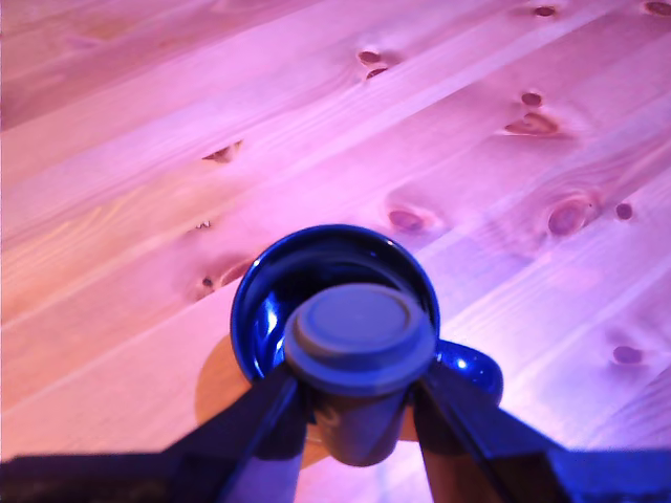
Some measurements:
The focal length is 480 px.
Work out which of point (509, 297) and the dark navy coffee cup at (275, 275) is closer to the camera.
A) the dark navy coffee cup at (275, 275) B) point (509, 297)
A)
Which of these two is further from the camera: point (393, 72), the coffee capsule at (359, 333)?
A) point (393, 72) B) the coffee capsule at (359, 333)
A)
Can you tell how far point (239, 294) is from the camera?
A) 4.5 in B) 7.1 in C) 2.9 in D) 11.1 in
B)
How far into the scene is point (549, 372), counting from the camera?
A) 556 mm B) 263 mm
B)
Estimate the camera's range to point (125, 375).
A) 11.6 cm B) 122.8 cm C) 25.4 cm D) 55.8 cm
C)
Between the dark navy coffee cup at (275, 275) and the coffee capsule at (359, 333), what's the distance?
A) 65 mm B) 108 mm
B)
